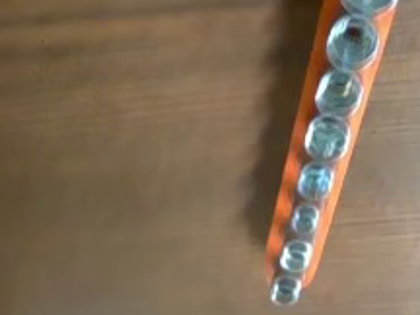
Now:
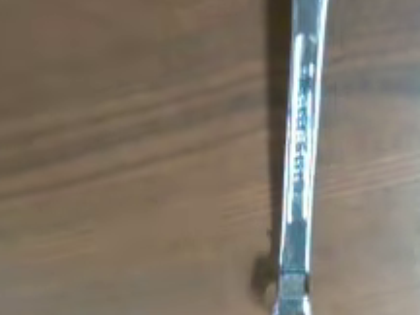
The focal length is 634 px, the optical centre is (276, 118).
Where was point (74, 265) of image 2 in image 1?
out of view
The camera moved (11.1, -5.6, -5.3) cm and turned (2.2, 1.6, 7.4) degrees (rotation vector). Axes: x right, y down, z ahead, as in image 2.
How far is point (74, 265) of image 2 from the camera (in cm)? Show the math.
In image 1: out of view, so can't triangulate
Depth: about 23.3 cm
